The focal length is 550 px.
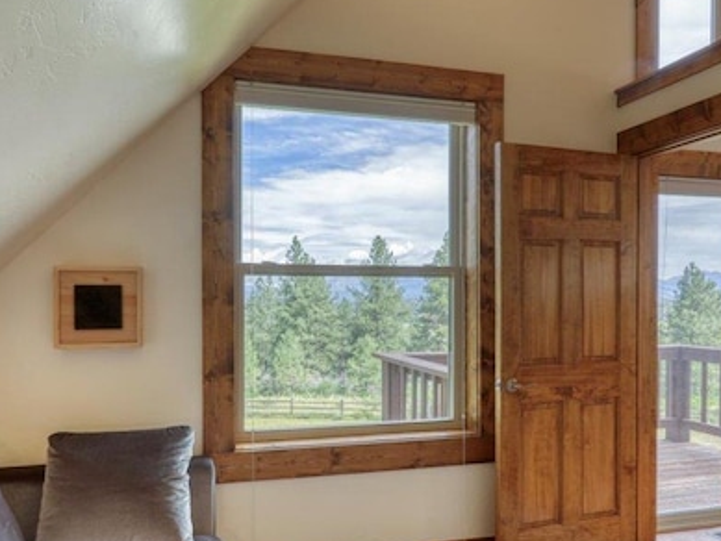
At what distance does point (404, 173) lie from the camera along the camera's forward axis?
2.83 m

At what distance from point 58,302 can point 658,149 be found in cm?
290

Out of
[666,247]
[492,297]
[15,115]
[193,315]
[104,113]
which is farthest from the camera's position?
[666,247]

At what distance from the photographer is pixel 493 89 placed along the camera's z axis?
290 centimetres

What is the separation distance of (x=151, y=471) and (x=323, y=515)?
3.12ft

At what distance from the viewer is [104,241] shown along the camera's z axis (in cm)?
230

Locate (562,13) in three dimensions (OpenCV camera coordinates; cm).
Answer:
(104, -132, 306)

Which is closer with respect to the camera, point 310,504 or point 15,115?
point 15,115

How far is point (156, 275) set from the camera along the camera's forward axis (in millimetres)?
2359

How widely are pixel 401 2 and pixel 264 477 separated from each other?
2326 millimetres

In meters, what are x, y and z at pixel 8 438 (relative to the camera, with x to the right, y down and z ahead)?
(-1.44, 0.69, 2.12)

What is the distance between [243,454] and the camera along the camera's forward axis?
240 cm

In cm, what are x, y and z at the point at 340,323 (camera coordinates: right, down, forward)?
(-11, 26, 267)

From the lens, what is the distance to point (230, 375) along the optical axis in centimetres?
241

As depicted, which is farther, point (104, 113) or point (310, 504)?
point (310, 504)

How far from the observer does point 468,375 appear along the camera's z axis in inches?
112

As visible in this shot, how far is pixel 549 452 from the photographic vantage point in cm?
271

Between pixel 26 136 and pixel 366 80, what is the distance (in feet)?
5.62

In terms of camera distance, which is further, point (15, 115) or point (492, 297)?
point (492, 297)

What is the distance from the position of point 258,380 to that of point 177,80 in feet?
4.33

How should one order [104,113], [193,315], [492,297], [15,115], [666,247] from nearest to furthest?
[15,115]
[104,113]
[193,315]
[492,297]
[666,247]

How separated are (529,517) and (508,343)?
844 mm

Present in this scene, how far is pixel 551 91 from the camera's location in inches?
119
